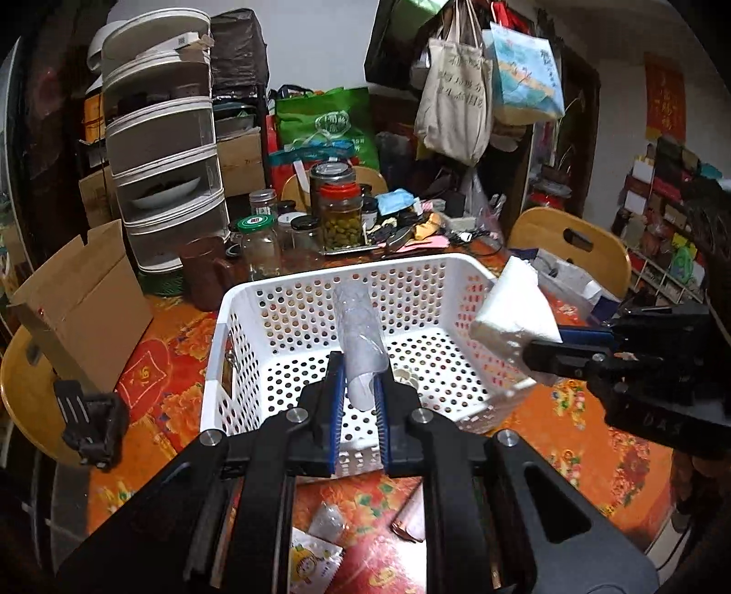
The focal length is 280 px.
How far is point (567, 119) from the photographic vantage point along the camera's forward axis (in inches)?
72.81

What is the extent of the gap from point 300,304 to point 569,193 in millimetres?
2734

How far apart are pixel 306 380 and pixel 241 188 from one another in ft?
2.843

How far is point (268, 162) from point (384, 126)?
2.248 feet

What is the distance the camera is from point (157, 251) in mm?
521

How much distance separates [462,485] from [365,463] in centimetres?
22.3

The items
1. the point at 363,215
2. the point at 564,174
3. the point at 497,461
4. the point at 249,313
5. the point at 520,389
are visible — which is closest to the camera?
the point at 497,461

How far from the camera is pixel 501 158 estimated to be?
1066 mm

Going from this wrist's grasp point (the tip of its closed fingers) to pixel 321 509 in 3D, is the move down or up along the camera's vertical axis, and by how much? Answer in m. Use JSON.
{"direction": "down", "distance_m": 0.183}

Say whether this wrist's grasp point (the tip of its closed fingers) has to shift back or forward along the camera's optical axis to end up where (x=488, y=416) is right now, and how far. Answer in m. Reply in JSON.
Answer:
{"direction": "forward", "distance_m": 0.113}

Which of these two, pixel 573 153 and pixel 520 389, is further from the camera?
pixel 573 153

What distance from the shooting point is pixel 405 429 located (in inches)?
2.73

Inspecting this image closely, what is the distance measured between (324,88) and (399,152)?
0.540 m

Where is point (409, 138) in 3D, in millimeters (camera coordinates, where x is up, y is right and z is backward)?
(764, 260, -1259)

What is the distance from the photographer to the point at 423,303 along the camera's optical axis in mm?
439

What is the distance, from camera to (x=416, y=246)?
0.702m

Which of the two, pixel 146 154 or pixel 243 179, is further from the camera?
pixel 243 179

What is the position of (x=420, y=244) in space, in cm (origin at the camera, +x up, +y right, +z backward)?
(12.0, 16.2, -71.1)

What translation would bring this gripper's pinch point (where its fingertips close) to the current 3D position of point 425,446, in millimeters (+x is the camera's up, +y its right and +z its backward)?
(-5, 17, 68)

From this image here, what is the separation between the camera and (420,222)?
29.83 inches

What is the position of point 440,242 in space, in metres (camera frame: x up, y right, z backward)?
(0.127, 0.221, -0.724)

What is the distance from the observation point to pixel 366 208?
75.8 cm

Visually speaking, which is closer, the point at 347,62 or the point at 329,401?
the point at 329,401

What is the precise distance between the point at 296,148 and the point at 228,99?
375 millimetres

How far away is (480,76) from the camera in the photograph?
68.2 cm

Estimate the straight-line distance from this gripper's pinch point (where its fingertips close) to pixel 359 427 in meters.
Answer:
0.238

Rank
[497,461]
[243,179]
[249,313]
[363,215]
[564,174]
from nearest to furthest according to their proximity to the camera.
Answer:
1. [497,461]
2. [249,313]
3. [363,215]
4. [243,179]
5. [564,174]
